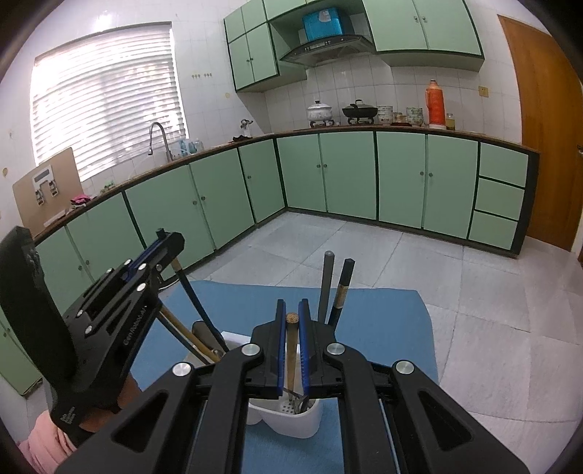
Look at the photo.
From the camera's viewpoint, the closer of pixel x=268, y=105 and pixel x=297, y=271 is pixel x=297, y=271.
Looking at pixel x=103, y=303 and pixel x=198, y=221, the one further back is pixel x=198, y=221.
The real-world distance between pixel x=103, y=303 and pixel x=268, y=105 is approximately 2.83 m.
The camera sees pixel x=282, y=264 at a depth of 1.47 m.
